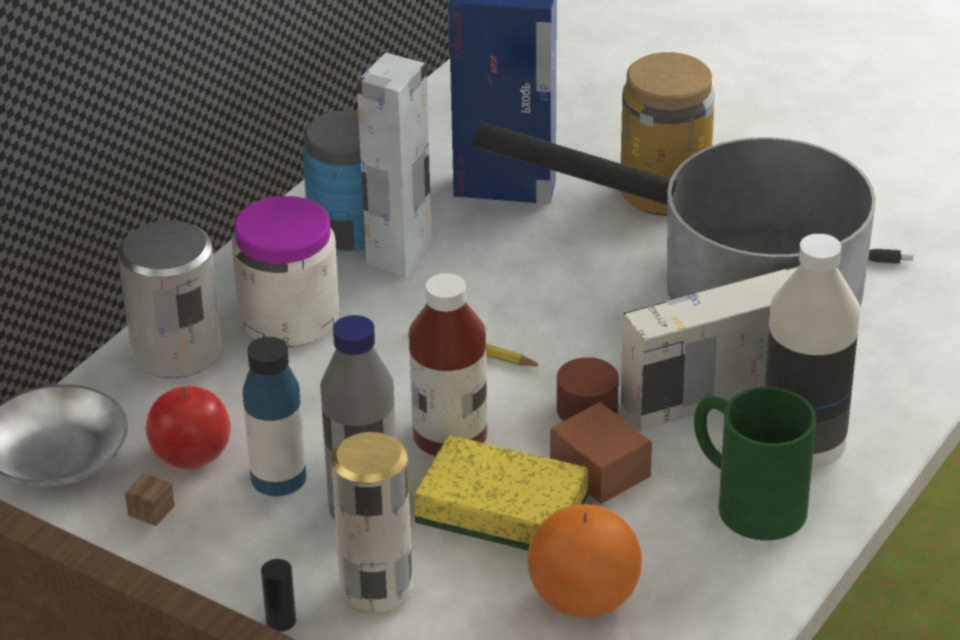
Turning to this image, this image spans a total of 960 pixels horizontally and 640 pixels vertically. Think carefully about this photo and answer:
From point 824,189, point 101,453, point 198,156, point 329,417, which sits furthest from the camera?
point 198,156

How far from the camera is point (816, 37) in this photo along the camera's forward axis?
239.3 centimetres

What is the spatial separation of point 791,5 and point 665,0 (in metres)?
0.124

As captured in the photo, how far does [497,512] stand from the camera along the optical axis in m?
1.823

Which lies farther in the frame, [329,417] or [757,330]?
[757,330]

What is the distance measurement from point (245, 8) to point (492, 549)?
2.144 ft

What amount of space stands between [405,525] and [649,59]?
0.571m

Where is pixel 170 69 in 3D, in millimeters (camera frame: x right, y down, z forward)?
(-273, -221, 2179)

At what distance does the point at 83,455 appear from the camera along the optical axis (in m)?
1.919

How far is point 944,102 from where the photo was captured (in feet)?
7.546

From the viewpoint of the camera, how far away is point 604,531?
5.711 ft

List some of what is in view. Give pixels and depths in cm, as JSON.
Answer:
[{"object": "can", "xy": [372, 522], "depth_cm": 172.3}, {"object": "block", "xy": [149, 499], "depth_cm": 184.5}]

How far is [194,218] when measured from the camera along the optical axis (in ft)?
7.515

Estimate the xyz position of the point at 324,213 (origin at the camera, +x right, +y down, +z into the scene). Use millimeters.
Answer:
(-126, -86, 2001)

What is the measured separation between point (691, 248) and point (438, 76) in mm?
446

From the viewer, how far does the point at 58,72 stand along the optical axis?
204.5 centimetres

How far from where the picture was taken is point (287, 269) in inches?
77.68

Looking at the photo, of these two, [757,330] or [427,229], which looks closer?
[757,330]
